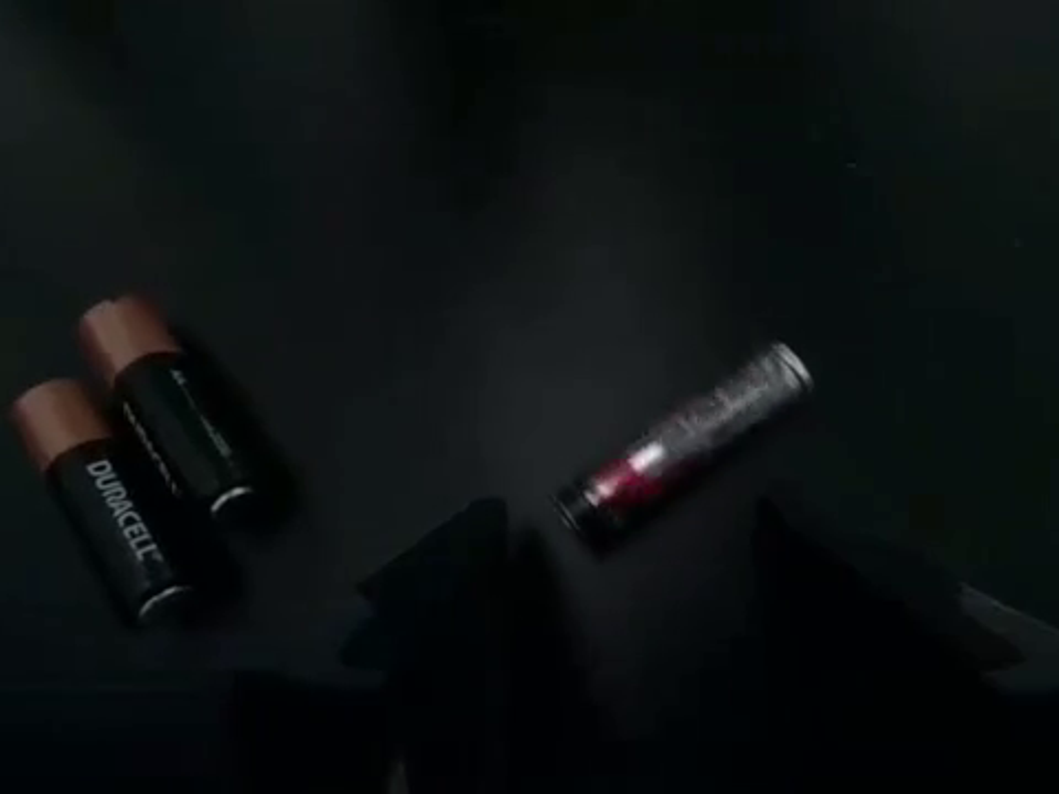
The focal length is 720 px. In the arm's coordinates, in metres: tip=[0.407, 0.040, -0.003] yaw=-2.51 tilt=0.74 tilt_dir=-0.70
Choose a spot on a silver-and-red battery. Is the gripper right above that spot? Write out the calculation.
Silver-and-red battery: pixel (689, 442)
Going straight down, the gripper lands at: (630, 519)
Error right in the image ~ 0.010 m
Error up in the image ~ 0.011 m
Image right, in the arm's axes = (cos(yaw), sin(yaw)) = (cos(-2.51), sin(-2.51)) = (-0.807, -0.590)
Image up, in the arm's axes = (-sin(yaw), cos(yaw)) = (0.590, -0.807)
Move = error right * image right + error up * image up = 0.010 * (-0.807, -0.590) + 0.011 * (0.590, -0.807) = (-0.002, -0.015) m
Target = tip + move = (0.407, 0.040) + (-0.002, -0.015) = (0.405, 0.025) m
Length of the move = sqrt((-0.002)**2 + (-0.015)**2) = 0.015 m
Lined up (within 0.02 m)? 0.015 < 0.02, so yes
